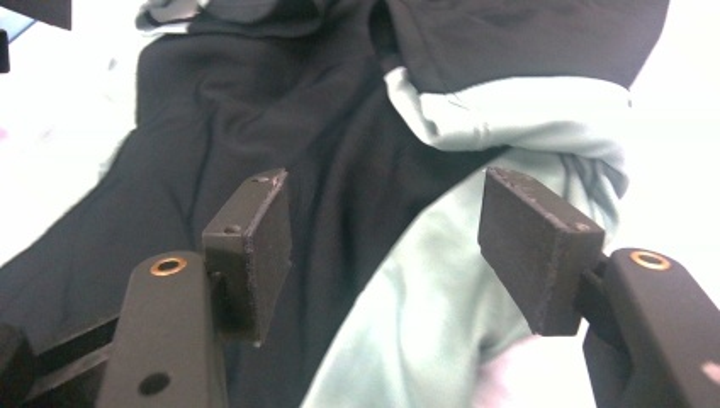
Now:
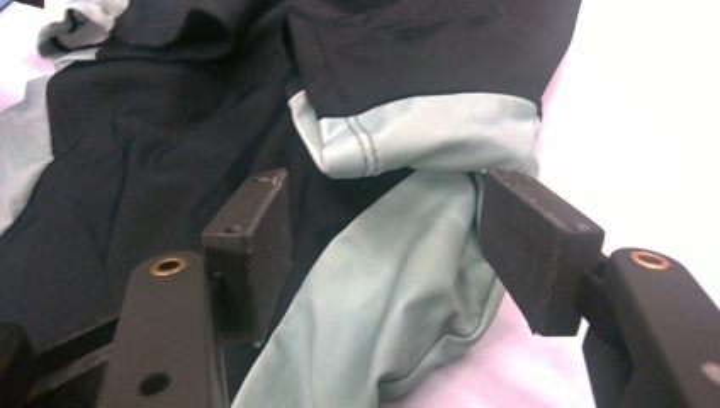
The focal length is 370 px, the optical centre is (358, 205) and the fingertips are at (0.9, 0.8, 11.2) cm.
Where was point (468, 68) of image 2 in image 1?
[563, 52]
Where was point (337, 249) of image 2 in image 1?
[426, 220]
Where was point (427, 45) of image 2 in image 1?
[522, 29]
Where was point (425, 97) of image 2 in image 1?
[523, 78]
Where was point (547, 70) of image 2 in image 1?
[639, 57]
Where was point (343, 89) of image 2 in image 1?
[443, 67]
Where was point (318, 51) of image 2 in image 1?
[416, 31]
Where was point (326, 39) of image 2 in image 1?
[422, 20]
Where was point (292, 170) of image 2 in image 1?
[384, 144]
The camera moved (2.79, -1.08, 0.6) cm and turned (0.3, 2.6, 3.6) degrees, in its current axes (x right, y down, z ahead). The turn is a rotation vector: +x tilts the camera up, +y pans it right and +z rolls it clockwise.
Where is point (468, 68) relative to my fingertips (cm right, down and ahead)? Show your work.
In image 1: (563, 52)
Lens distortion: small
Corrected for the turn = (563, 52) rotated by (-0.3, -2.6, -3.6) degrees = (532, 46)
Shift in x = 532 − 468 = 64 px
Pixels from centre = 532 − 358 = 174 px
Depth = (focal length × move right − pixels from centre × move ahead) / shift = (370 × 2.79 − 174 × 0.6) / 64 = (1032.3 − 104.4) / 64 = 927.9 / 64 = 14.5 cm
Right of the camera = (x − centre x) × depth / focal length = (468 − 358) × 14.5 / 370 = 4.3 cm
Down from the camera = (y − centre y) × depth / focal length = (68 − 205) × 14.5 / 370 = -5.4 cm
From the fingertips = (right, down, depth) − fingertips = (4.3, -5.4, 14.5) − (0.9, 0.8, 11.2) = (3.4, -6.2, 3.3) cm
Between the fingers? no
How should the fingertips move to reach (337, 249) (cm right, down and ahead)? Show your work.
In image 1: (426, 220)
Lens distortion: small
Corrected for the turn = (426, 220) rotated by (-0.3, -2.6, -3.6) degrees = (410, 218)
Shift in x = 410 − 337 = 73 px
Pixels from centre = 410 − 358 = 52 px
Depth = (focal length × move right − pixels from centre × move ahead) / shift = (370 × 2.79 − 52 × 0.6) / 73 = (1032.3 − 31.2) / 73 = 1001.1 / 73 = 13.7 cm
Right of the camera = (x − centre x) × depth / focal length = (337 − 358) × 13.7 / 370 = -0.8 cm
Down from the camera = (y − centre y) × depth / focal length = (249 − 205) × 13.7 / 370 = 1.6 cm
From the fingertips = (right, down, depth) − fingertips = (-0.8, 1.6, 13.7) − (0.9, 0.8, 11.2) = (-1.7, 0.8, 2.5) cm
Between the fingers? no
